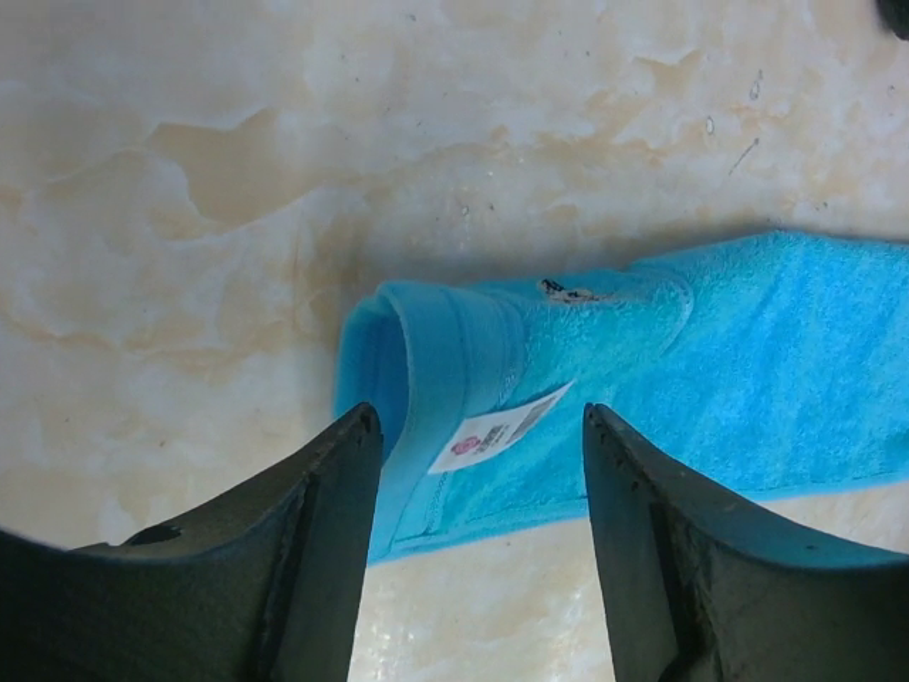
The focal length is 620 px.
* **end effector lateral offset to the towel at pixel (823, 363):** right 0.16 metres
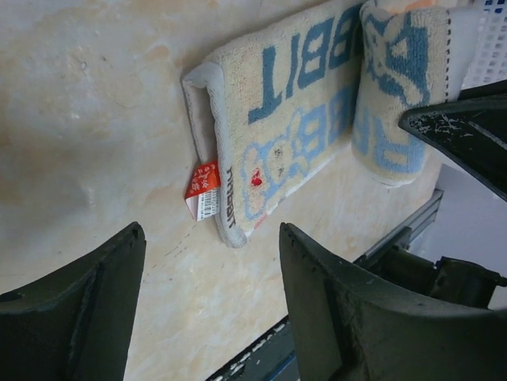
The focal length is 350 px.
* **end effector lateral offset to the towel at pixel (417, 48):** right 0.11 metres
